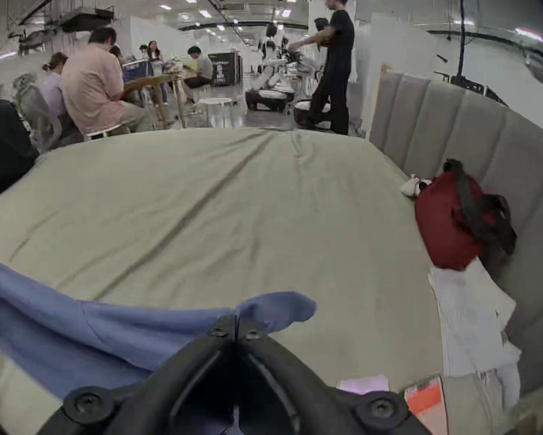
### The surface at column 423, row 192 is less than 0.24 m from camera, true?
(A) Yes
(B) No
(B) No

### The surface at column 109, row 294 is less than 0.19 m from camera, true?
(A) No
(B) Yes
(A) No

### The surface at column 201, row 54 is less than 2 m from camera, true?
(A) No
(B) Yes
(A) No

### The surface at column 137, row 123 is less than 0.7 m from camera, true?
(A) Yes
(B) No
(B) No

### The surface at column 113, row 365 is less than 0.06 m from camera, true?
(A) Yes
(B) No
(B) No

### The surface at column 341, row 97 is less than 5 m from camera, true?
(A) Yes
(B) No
(A) Yes

